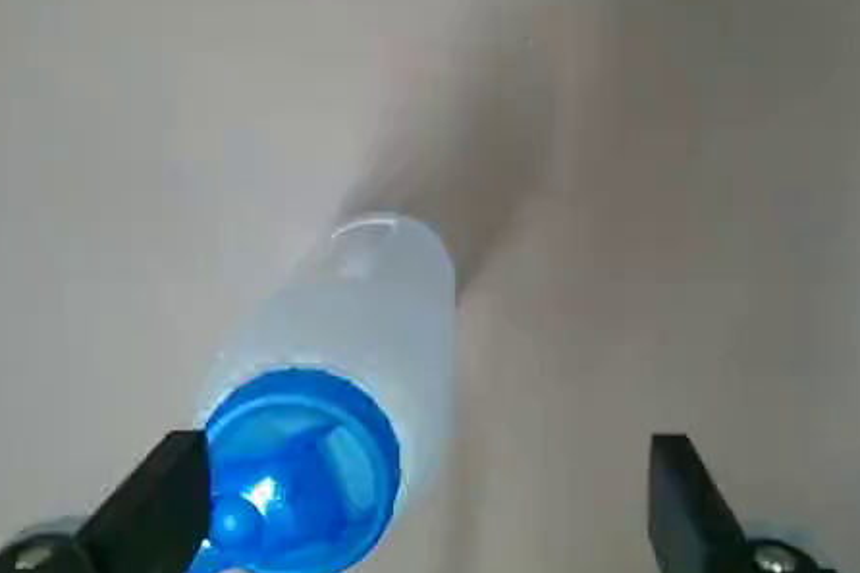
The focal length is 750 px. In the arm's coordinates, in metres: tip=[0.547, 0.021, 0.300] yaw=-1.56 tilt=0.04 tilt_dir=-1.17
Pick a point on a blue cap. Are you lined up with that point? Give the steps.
Blue cap: at (305, 469)
Where the gripper would land: (452, 229)
Gap right in the image ≈ -0.038 m
Gap up in the image ≈ -0.030 m
Image right, in the arm's axes = (cos(yaw), sin(yaw)) = (cos(-1.56), sin(-1.56)) = (0.011, -1.000)
Image up, in the arm's axes = (-sin(yaw), cos(yaw)) = (1.000, 0.011)
Move = gap right × image right + gap up × image up = -0.038 × (0.011, -1.000) + (-0.030) × (1.000, 0.011) = (-0.030, 0.038) m
Target = tip + move = (0.547, 0.021) + (-0.030, 0.038) = (0.517, 0.059) m
Length of the move = √((-0.030)² + 0.038²) = 0.048 m
Lined up (within 0.02 m)? 0.048 ≥ 0.02, so no
